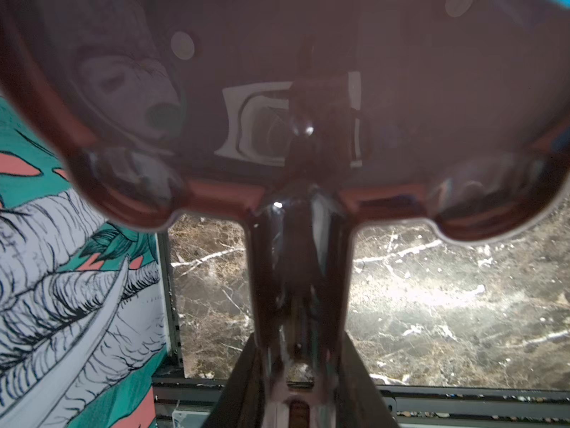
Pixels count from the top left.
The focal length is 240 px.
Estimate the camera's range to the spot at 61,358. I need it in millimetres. 318 millimetres.
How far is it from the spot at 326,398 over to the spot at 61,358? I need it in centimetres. Just about 40.1 centimetres.
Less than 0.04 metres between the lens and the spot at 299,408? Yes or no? no
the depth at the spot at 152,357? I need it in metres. 0.466 metres, roughly.
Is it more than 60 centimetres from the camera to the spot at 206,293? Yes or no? no
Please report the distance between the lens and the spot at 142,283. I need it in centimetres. 44.7 centimetres, roughly.
